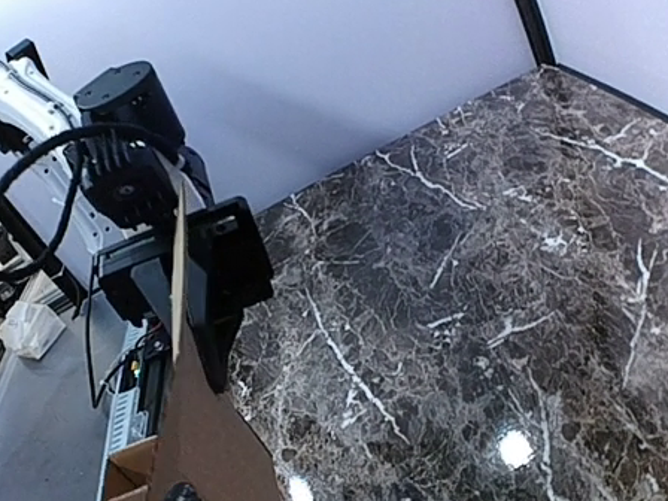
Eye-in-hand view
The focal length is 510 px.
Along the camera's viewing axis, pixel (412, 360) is 19 in out.
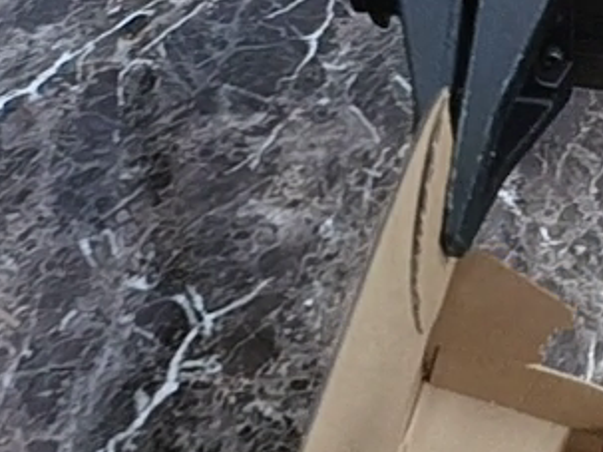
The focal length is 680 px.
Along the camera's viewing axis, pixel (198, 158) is 18 in out.
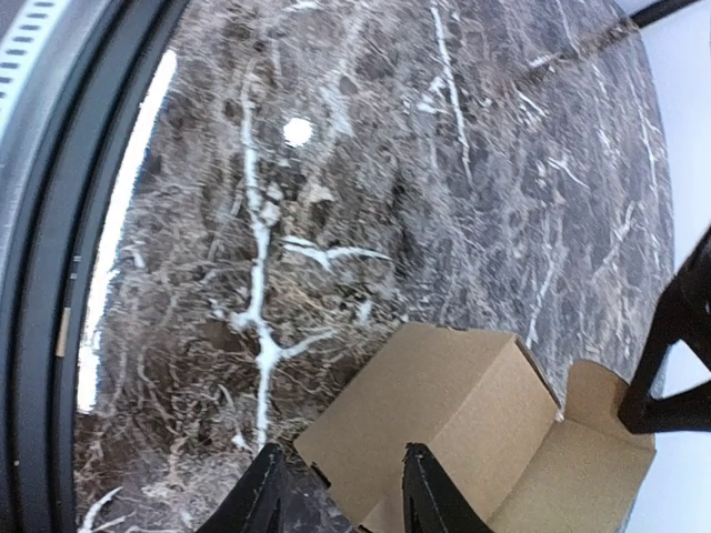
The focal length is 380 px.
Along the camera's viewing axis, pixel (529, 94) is 13 in out.
